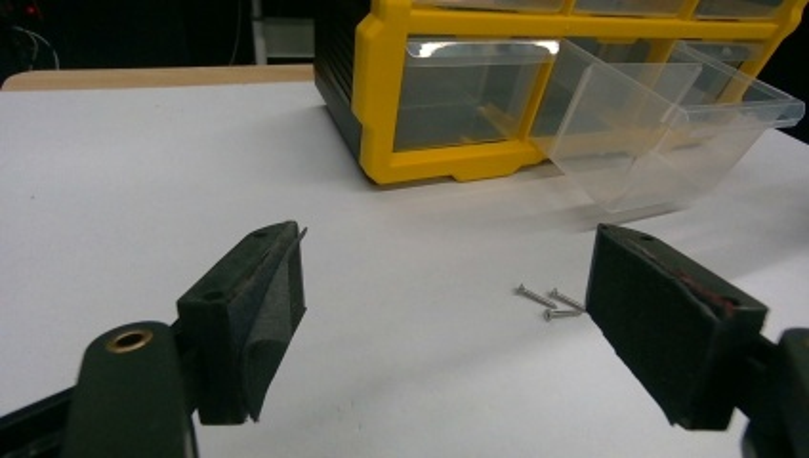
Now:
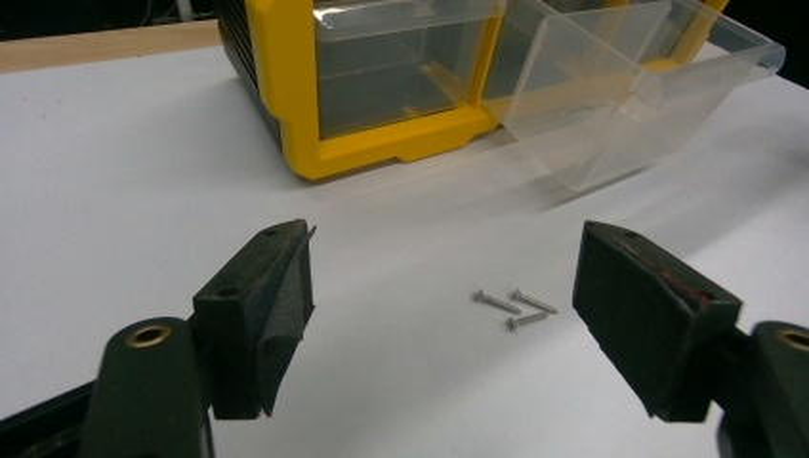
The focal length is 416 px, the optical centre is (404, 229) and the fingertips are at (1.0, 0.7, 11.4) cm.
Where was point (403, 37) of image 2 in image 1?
[465, 84]
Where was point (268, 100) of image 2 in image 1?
[358, 109]
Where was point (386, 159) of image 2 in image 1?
[443, 176]
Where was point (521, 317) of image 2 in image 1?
[558, 310]
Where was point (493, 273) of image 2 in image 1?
[532, 275]
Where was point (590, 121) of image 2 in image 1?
[627, 164]
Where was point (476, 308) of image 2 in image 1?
[516, 300]
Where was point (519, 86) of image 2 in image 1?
[565, 122]
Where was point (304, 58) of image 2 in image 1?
[393, 77]
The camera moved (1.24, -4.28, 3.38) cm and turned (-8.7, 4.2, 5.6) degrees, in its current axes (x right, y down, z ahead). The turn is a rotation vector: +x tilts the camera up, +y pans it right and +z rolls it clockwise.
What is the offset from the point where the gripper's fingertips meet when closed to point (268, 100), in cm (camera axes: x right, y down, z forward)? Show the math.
In image 1: (358, 109)
Lens distortion: small
Corrected for the turn = (358, 109) rotated by (8.7, -4.2, -5.6) degrees = (308, 42)
Parallax in y = 42 - 100 = -58 px
Pixels from centre = 42 - 229 = -187 px
Depth = (focal length · move down - pixels from centre · move ahead) / parallax = (416 · (-4.28) - (-187) · 3.38) / (-58) = (-1780.48 - (-632.06)) / (-58) = -1148.42 / (-58) = 19.8 cm
Right of the camera = (x - centre x) · depth / focal length = (268 - 404) · 19.8 / 416 = -6.5 cm
Down from the camera = (y - centre y) · depth / focal length = (100 - 229) · 19.8 / 416 = -6.1 cm
From the fingertips = (right, down, depth) - fingertips = (-6.5, -6.1, 19.8) - (1.0, 0.7, 11.4) = (-7.5, -6.8, 8.4) cm
Would closing now pinch that exact spot? no
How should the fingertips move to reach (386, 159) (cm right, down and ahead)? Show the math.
In image 1: (443, 176)
Lens distortion: small
Corrected for the turn = (443, 176) rotated by (8.7, -4.2, -5.6) degrees = (404, 108)
Parallax in y = 108 - 159 = -51 px
Pixels from centre = 108 - 229 = -121 px
Depth = (focal length · move down - pixels from centre · move ahead) / parallax = (416 · (-4.28) - (-121) · 3.38) / (-51) = (-1780.48 - (-408.98)) / (-51) = -1371.5 / (-51) = 26.9 cm
Right of the camera = (x - centre x) · depth / focal length = (386 - 404) · 26.9 / 416 = -1.2 cm
Down from the camera = (y - centre y) · depth / focal length = (159 - 229) · 26.9 / 416 = -4.5 cm
From the fingertips = (right, down, depth) - fingertips = (-1.2, -4.5, 26.9) - (1.0, 0.7, 11.4) = (-2.2, -5.2, 15.5) cm
Would closing now pinch that exact spot? no
